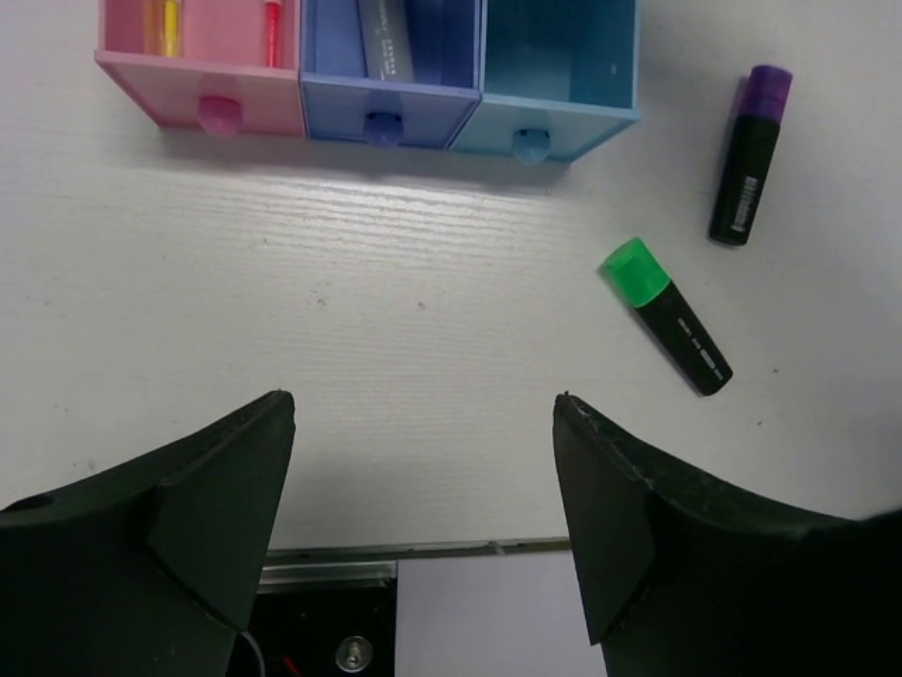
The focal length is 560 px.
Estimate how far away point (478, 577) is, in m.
0.31
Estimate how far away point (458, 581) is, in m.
0.31
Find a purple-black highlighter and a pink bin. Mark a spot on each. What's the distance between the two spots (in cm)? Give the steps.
Purple-black highlighter: at (756, 130), depth ≈ 32.1 cm
Pink bin: at (220, 90), depth ≈ 22.8 cm
Gap across the image ≈ 27.7 cm
Depth gap = 32.1 - 22.8 = 9.3 cm
Straight-line distance = √(gap across the image² + depth gap²) = √(27.7² + 9.3²) = 29.2 cm
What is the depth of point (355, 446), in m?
0.30
